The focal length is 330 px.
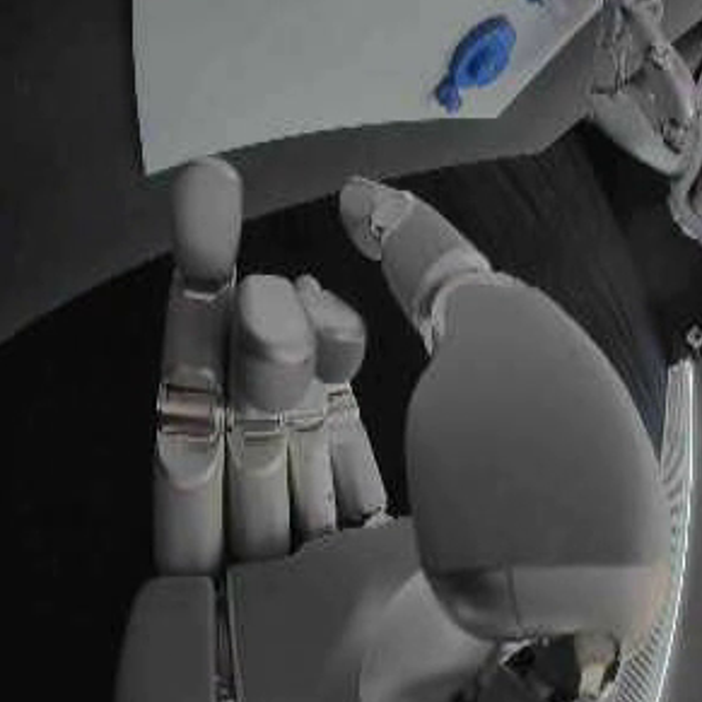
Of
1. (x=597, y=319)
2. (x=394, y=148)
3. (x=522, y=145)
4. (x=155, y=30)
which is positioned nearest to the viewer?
(x=155, y=30)

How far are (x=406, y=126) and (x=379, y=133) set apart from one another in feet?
0.118

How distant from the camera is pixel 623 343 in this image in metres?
1.577

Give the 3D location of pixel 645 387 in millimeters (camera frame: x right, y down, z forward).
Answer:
(2052, 231, 1688)

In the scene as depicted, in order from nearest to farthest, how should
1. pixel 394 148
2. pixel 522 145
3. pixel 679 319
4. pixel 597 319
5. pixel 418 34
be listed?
pixel 418 34 < pixel 394 148 < pixel 522 145 < pixel 597 319 < pixel 679 319

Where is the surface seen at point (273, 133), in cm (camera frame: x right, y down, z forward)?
(-5.6, -11.9, 20.4)

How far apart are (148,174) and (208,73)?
7.4 cm

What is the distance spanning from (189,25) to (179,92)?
0.033m

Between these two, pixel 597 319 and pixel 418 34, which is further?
pixel 597 319

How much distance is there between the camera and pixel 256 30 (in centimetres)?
12.5

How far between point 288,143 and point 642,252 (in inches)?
117.06

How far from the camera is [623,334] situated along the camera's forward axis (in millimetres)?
1605

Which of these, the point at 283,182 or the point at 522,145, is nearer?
the point at 283,182

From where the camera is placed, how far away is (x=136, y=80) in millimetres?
112

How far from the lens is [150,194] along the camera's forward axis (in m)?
0.191

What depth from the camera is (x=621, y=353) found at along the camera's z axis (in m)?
1.538

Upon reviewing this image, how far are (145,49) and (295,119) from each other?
114 mm

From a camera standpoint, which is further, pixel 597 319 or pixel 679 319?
pixel 679 319

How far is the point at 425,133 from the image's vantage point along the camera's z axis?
0.333 m

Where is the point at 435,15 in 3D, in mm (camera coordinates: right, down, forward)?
(50, -174, 162)

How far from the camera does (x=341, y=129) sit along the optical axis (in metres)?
0.254

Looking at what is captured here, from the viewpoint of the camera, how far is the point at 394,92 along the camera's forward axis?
0.224 meters

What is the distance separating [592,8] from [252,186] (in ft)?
1.202
